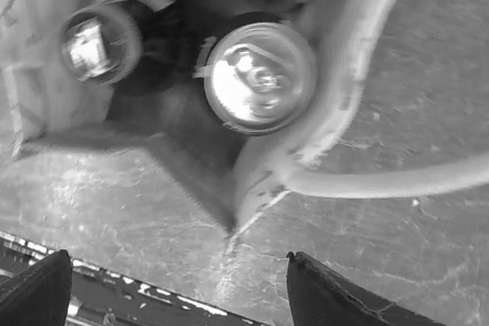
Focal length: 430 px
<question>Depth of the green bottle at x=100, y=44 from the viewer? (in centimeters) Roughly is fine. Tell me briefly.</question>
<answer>Somewhere near 15 centimeters.</answer>
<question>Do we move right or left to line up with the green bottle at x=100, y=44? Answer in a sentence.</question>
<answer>For the green bottle at x=100, y=44, it's left.</answer>
